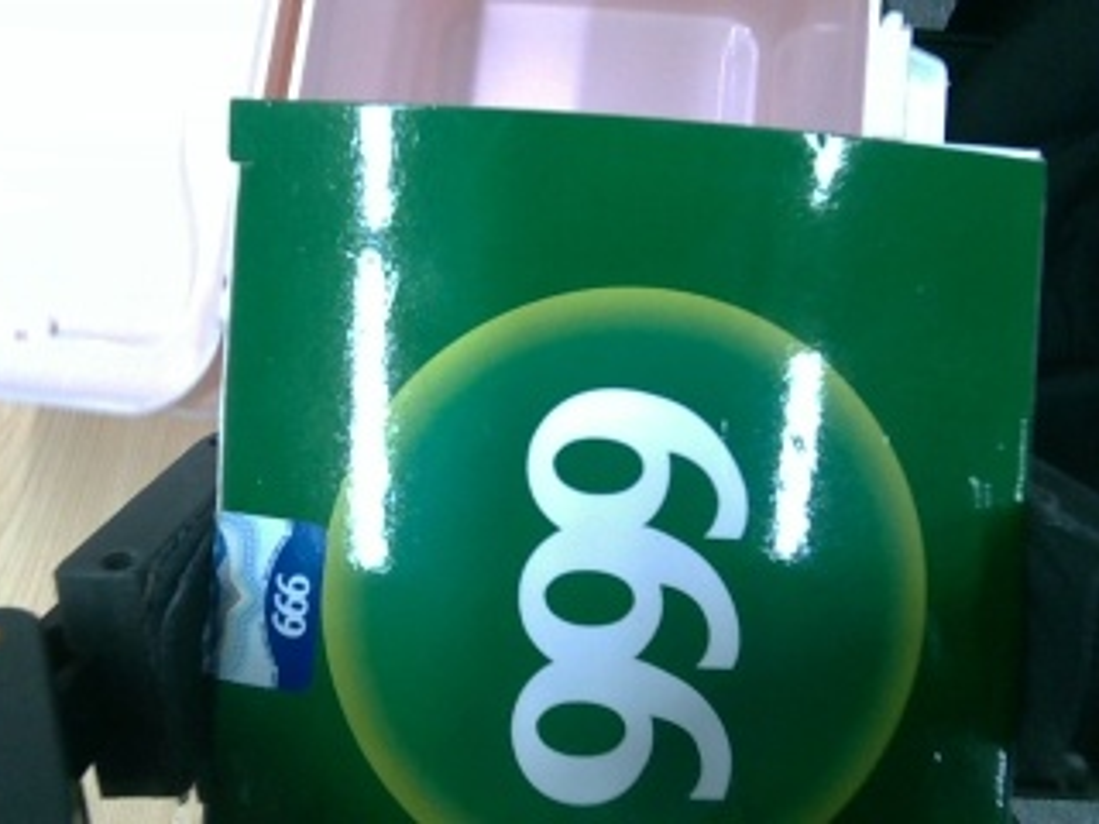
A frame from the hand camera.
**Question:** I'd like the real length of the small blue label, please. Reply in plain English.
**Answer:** The true length of the small blue label, not its pixel size, is 1.6 cm.

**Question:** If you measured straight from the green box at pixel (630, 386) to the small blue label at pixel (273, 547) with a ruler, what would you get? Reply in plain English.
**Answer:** The real-world distance between the green box at pixel (630, 386) and the small blue label at pixel (273, 547) is approximately 3.8 cm.

